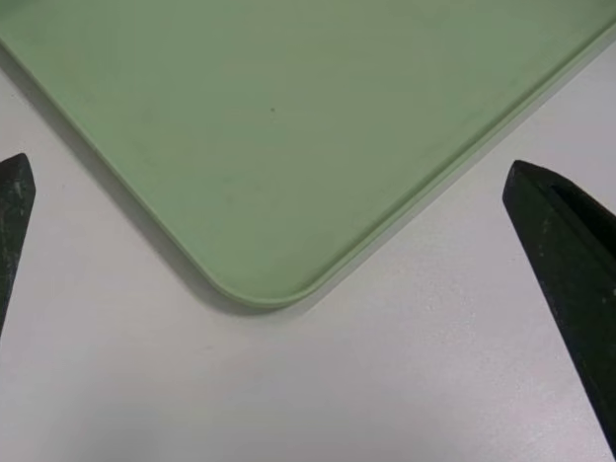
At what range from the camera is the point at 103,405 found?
0.26 m

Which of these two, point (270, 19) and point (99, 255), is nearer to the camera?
point (99, 255)

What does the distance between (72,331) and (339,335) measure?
11.8 cm

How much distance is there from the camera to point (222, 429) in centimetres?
26.6

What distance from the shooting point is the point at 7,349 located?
264 mm

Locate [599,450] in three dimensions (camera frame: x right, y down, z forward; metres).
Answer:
(0.120, 0.091, 0.288)

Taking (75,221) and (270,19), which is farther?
(270,19)

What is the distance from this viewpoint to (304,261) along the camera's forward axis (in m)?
0.30

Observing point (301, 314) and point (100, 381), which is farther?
point (301, 314)

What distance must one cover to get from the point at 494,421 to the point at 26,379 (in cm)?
20.0

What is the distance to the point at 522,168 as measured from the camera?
4.85 inches

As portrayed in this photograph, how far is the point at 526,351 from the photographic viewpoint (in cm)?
30.1

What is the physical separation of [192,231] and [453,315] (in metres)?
0.13

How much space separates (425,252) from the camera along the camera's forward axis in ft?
1.03

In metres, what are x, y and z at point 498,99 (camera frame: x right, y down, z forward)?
(0.101, -0.071, 0.355)

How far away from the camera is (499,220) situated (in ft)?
1.07

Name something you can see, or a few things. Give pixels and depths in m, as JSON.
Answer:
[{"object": "green tray", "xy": [282, 66], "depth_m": 0.344}]

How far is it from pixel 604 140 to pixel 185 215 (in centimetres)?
22.4
